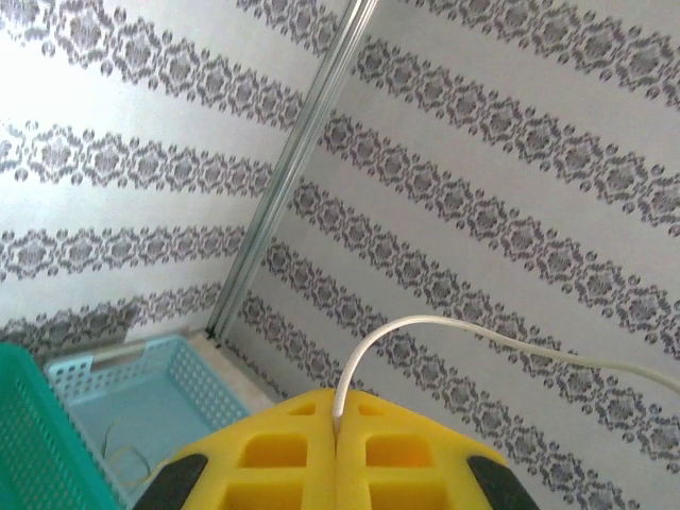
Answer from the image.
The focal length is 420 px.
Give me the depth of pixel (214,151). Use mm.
I'd say 645 millimeters.
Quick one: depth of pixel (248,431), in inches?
Close to 2.8 inches.
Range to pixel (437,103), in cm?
Looks like 66.3 centimeters.
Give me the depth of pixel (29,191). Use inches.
It's 18.2 inches away.
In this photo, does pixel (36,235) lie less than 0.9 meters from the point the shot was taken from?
yes
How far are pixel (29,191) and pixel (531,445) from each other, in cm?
roughly 76.7 centimeters
